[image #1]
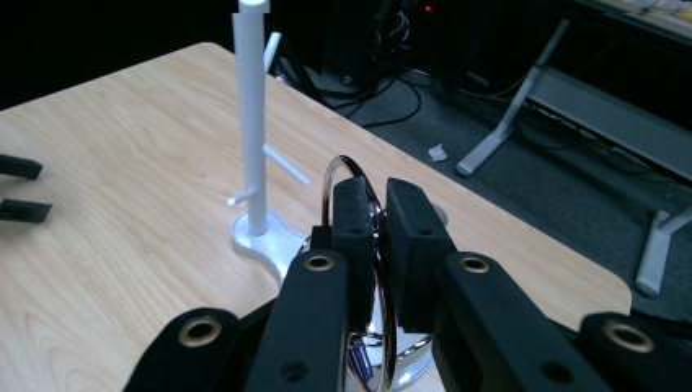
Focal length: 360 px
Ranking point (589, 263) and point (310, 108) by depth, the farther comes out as point (310, 108).
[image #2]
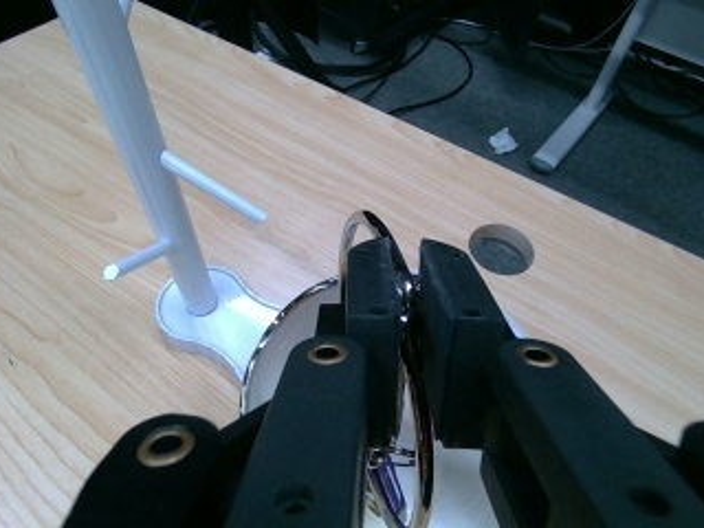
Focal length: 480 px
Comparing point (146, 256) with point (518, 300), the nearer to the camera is point (146, 256).
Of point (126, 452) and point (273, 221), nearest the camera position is point (126, 452).
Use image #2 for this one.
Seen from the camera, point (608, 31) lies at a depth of 1.58 m.
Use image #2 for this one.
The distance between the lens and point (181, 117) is 0.45 m.
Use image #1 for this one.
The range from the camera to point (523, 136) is 1.71 m.
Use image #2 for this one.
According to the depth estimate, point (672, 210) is 1.26 m from the camera.
